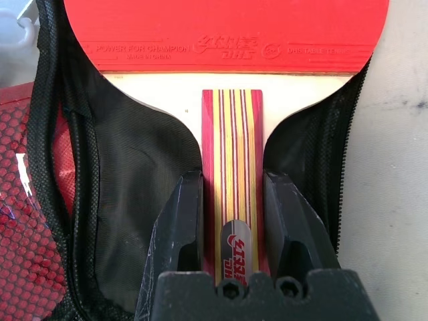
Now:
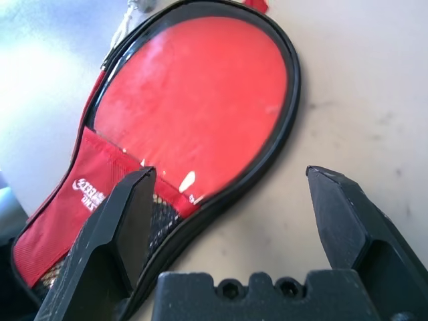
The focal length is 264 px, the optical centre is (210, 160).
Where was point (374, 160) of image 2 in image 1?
out of view
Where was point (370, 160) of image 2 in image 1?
out of view
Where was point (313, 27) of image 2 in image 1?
out of view
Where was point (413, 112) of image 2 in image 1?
out of view
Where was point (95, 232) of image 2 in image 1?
on the gripper
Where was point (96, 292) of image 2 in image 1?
on the gripper
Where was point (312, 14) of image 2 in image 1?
out of view
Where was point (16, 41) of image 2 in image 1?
out of view
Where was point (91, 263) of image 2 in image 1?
on the gripper
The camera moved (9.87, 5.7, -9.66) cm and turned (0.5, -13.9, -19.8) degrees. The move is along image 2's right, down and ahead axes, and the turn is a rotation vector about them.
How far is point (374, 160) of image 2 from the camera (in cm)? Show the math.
In image 1: out of view, so can't triangulate
Depth by eye ≈ 15.9 cm
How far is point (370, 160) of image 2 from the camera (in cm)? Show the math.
In image 1: out of view, so can't triangulate
Depth by eye ≈ 15.9 cm
